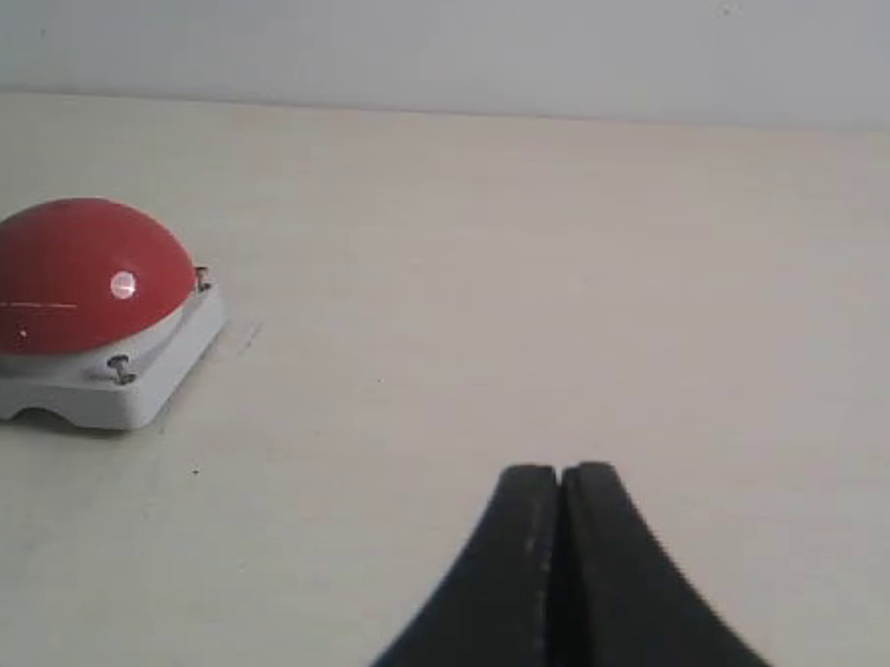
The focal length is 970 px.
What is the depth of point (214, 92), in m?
0.696
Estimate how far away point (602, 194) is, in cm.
59.5
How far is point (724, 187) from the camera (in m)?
0.611
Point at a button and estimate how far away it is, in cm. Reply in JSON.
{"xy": [68, 280], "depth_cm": 38.4}
